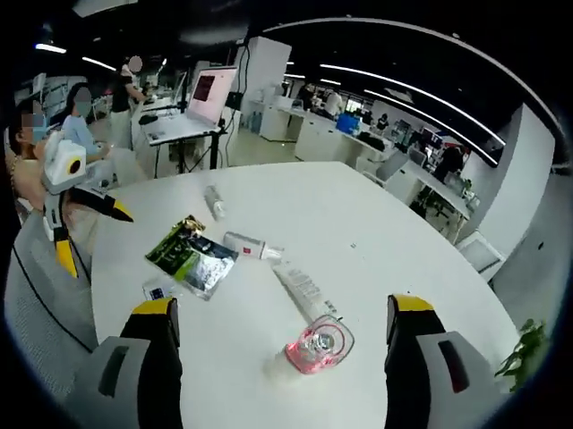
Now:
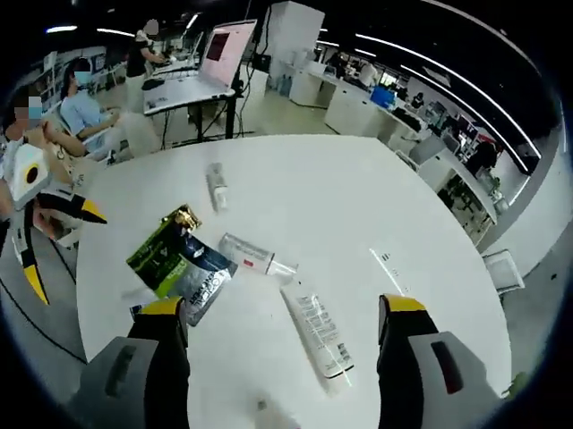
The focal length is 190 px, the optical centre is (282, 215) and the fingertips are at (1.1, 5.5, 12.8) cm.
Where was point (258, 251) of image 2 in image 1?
[253, 241]
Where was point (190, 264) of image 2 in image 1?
[201, 255]
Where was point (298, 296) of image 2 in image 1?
[288, 271]
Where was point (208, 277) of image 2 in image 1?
[216, 263]
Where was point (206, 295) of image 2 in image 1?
[216, 275]
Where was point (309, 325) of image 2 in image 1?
[298, 290]
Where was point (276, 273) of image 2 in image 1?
[268, 257]
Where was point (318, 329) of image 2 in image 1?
[306, 291]
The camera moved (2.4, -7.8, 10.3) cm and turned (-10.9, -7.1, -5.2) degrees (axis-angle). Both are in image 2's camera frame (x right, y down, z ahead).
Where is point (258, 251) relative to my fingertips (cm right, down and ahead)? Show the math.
Same point in image 1: (253, 241)
Lens distortion: small
Corrected for the turn = (253, 241) rotated by (10.9, 7.1, 5.2) degrees = (276, 203)
Disparity in y = 203 − 251 = -48 px
Pixels from centre = 203 − 215 = -12 px
Depth = (focal length × move down − pixels from centre × move ahead) / disparity = (190 × (-7.8) − (-12) × 10.3) / (-48) = (-1482 − (-123.6)) / (-48) = -1358.4 / (-48) = 28.3 cm
Right of the camera ≈ -3.7 cm
Down from the camera ≈ 5.5 cm
From the fingertips = (right, down, depth) − fingertips = (-3.7, 5.5, 28.3) − (1.1, 5.5, 12.8) = (-4.8, 0.0, 15.5) cm
Is that point where the fingertips would close? no
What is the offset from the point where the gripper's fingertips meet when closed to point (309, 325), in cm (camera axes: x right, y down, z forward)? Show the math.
Same point in image 1: (298, 290)
Lens distortion: too large to triangulate
Depth ≈ 22.6 cm
Right of the camera ≈ 3.7 cm
Down from the camera ≈ 15.2 cm
From the fingertips = (right, down, depth) − fingertips = (3.7, 15.2, 22.6) − (1.1, 5.5, 12.8) = (2.6, 9.7, 9.8) cm
Is that point where the fingertips would close? no
